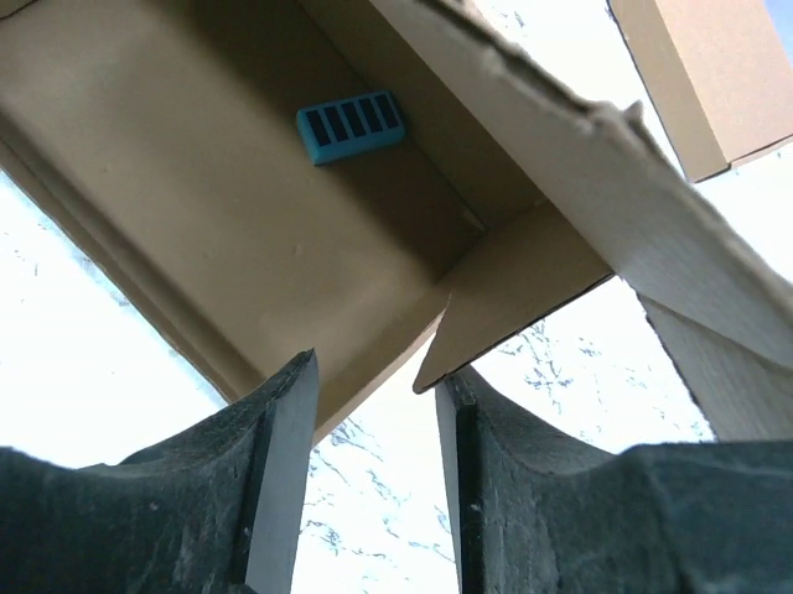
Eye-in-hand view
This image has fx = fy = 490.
In photo terms, if a rope tied to the cardboard at (714, 68) is pulled leftwards, does the cardboard at (714, 68) move away from the centre or toward the centre?
A. away from the centre B. toward the centre
Answer: B
After turning this image 90 degrees to the left, is the box at (150, 133) in the top or bottom half?
A. bottom B. top
Answer: A
Would a gripper starting at the left edge of the image have more or less risk of hitting the cardboard at (714, 68) than one at the right edge?
A. more B. less
Answer: B
